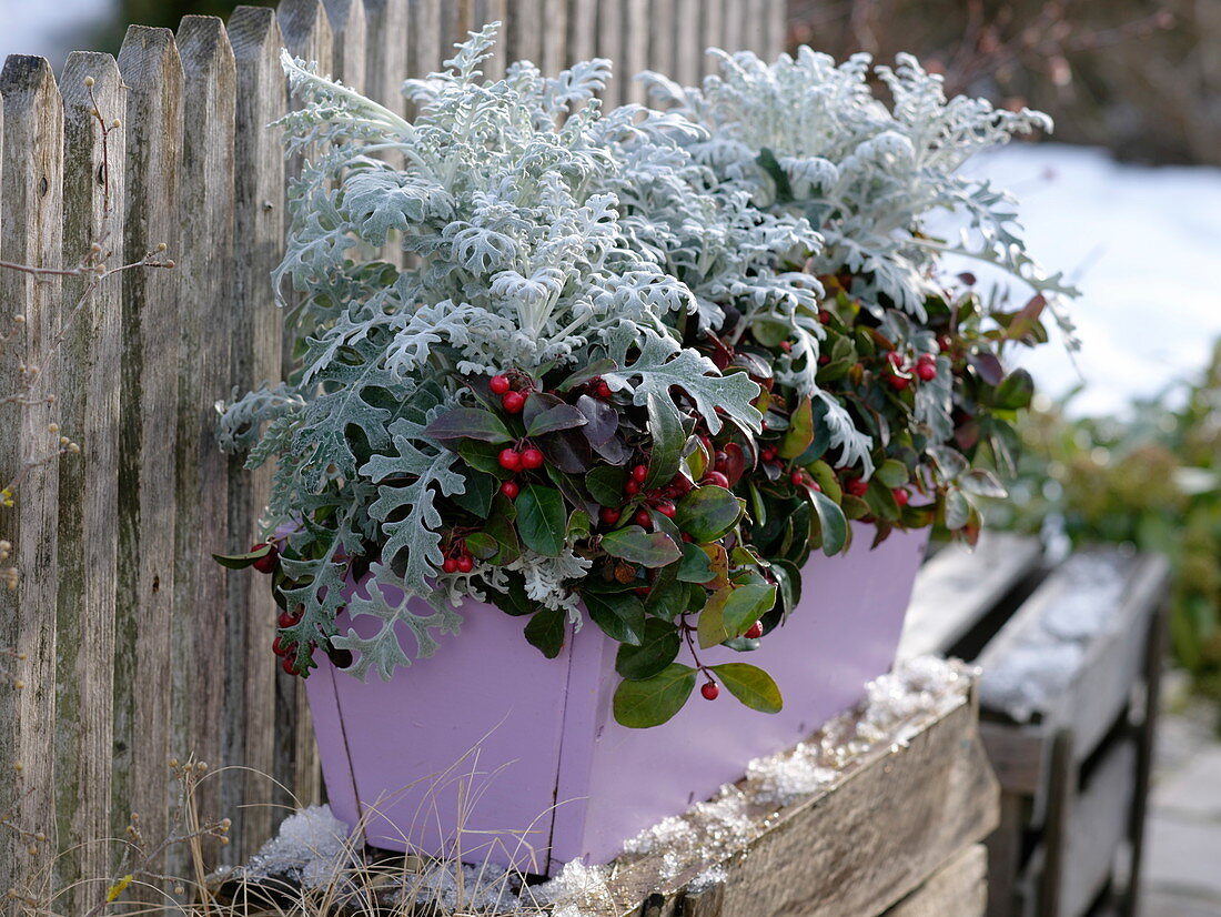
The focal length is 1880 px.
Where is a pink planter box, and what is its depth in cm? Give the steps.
Pixel: (569, 735)
Edge pixels: (330, 794), (896, 637)
Size in pixels = √((896 - 330)² + (794 - 637)²) = 587 px
Actual size ≈ 36.7 cm
Depth = focal length × actual size / size in pixels = 1880 × 36.7 / 587 = 117.5 cm
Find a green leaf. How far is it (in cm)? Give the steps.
Pixel: (663, 440)
Edge pixels: (663, 397), (663, 484)
Size in pixels = 484 - 397 = 87 px
Actual size ≈ 4.9 cm
Depth = focal length × actual size / size in pixels = 1880 × 4.9 / 87 = 105.9 cm
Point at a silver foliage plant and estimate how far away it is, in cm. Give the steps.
Pixel: (455, 319)
Edge pixels: (300, 665), (577, 64)
Size in pixels = √((577 - 300)² + (665 - 64)²) = 662 px
Actual size ≈ 40.0 cm
Depth = focal length × actual size / size in pixels = 1880 × 40.0 / 662 = 113.6 cm
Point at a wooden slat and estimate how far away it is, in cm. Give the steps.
Pixel: (150, 429)
Edge pixels: (144, 832), (157, 32)
Size in pixels = √((157 - 144)² + (832 - 32)²) = 800 px
Actual size ≈ 53.0 cm
Depth = focal length × actual size / size in pixels = 1880 × 53.0 / 800 = 124.5 cm
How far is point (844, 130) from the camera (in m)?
1.360
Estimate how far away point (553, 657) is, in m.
1.111
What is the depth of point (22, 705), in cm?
117.9
